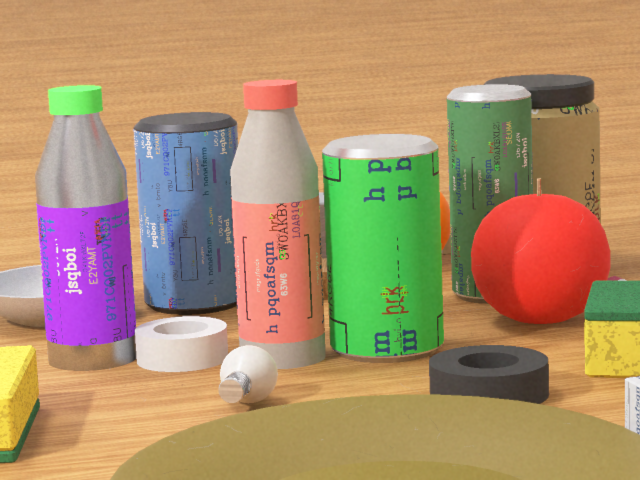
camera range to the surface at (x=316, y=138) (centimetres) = 191.3
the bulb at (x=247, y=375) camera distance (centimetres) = 96.1
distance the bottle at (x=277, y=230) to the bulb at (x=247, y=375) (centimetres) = 10.2
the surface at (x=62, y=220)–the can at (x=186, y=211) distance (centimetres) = 13.6
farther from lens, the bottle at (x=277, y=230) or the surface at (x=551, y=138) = surface at (x=551, y=138)
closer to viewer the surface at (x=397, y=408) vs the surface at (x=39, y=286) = surface at (x=397, y=408)
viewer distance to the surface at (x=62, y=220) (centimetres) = 104.3
